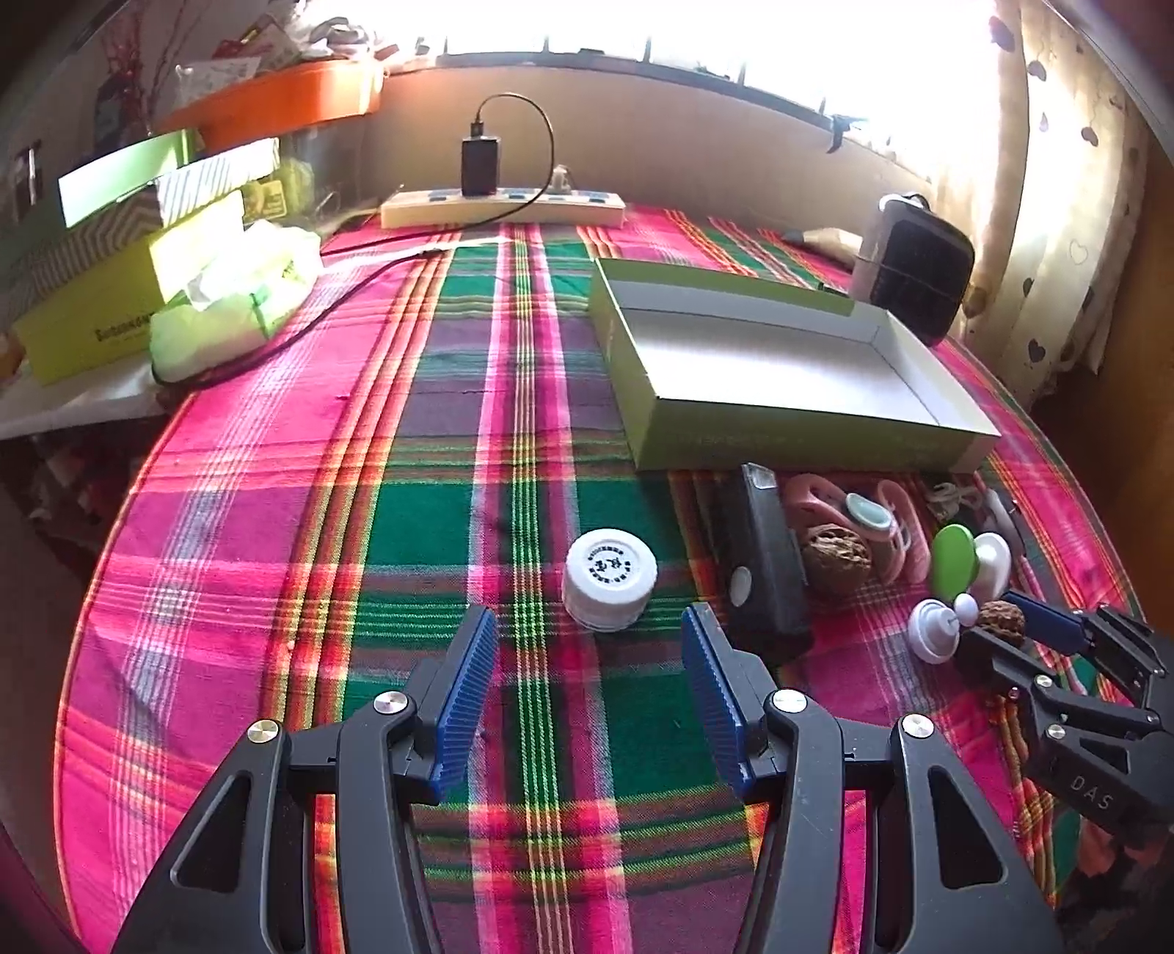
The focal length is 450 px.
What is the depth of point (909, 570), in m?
0.15
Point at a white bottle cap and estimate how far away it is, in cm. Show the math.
Pixel: (609, 574)
Edge pixels: (591, 629), (623, 531)
Span in the image = √((623 − 591)² + (629 − 531)²) = 103 px
Actual span ≈ 3.1 cm
Distance from the camera = focal length × actual span ÷ span in the image = 450 × 3.1 ÷ 103 = 13.5 cm
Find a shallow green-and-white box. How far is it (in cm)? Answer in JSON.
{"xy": [727, 369], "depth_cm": 23.6}
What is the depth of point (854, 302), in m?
0.27
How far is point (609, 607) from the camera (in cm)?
12.2
